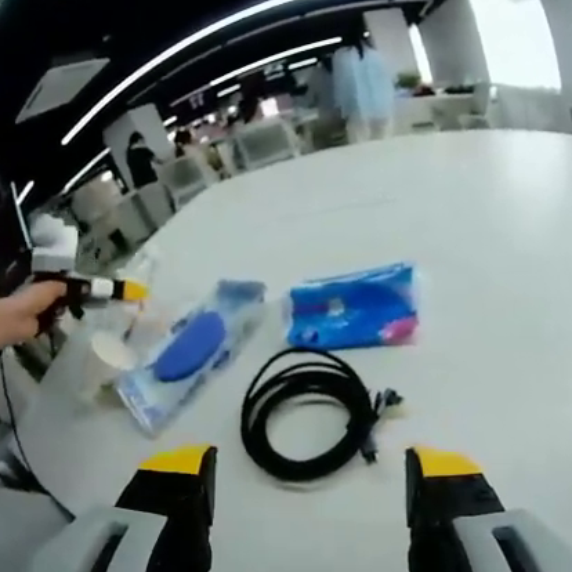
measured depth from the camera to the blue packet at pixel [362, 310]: 28.7 centimeters.
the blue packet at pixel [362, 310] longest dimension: 12.4 centimeters.
